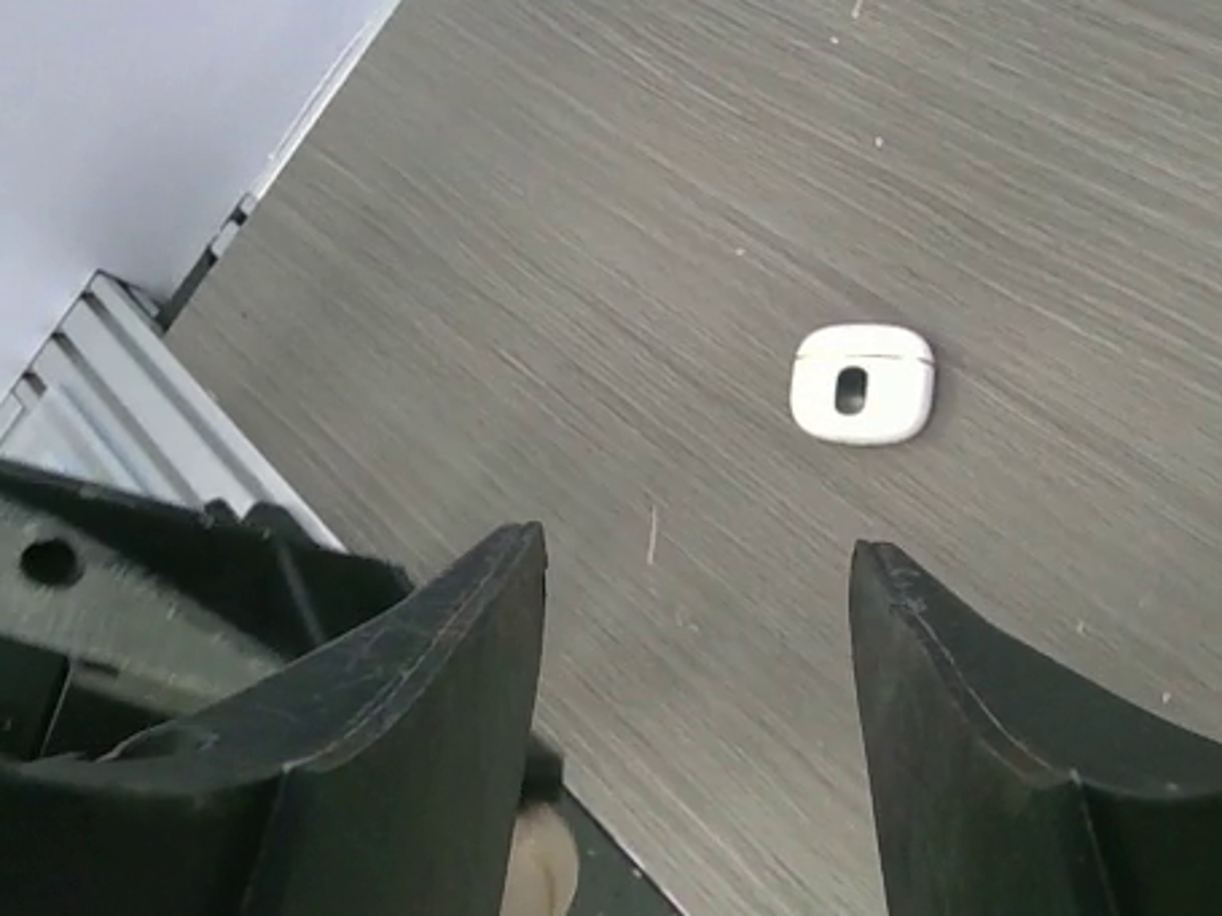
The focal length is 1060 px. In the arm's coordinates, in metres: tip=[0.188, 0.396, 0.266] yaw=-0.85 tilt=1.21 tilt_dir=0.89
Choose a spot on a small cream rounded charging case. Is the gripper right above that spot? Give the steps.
Small cream rounded charging case: at (860, 374)
Where the gripper would land: (993, 685)
Offset right in the picture ≈ -0.039 m
Offset up in the picture ≈ 0.114 m
Picture right, in the arm's axes = (cos(yaw), sin(yaw)) = (cos(-0.85), sin(-0.85)) = (0.660, -0.751)
Picture up, in the arm's axes = (-sin(yaw), cos(yaw)) = (0.751, 0.660)
Move = offset right × picture right + offset up × picture up = -0.039 × (0.660, -0.751) + 0.114 × (0.751, 0.660) = (0.060, 0.105) m
Goal = tip + move = (0.188, 0.396) + (0.060, 0.105) = (0.248, 0.501) m
Length of the move = √(0.060² + 0.105²) = 0.121 m
Lined up (within 0.02 m)? 0.121 ≥ 0.02, so no
